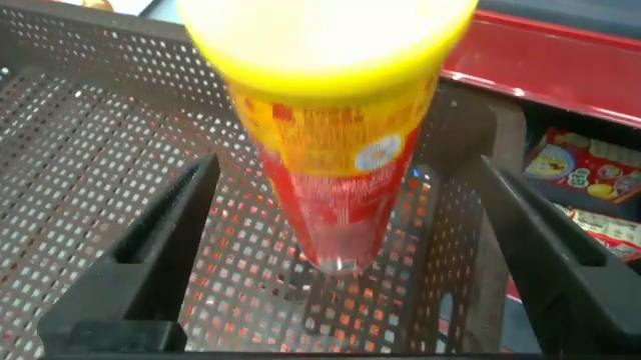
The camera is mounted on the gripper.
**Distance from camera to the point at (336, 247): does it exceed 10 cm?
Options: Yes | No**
Yes

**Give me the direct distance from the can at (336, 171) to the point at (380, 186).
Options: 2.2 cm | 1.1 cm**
2.2 cm

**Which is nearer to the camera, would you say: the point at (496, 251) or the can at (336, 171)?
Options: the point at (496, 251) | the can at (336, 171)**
the can at (336, 171)

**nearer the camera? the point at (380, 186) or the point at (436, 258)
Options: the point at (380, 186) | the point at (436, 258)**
the point at (380, 186)

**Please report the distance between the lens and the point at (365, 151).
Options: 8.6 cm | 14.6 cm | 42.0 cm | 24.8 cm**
8.6 cm

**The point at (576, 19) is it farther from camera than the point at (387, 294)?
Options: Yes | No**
No

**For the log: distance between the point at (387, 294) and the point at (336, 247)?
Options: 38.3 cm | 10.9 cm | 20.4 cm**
10.9 cm

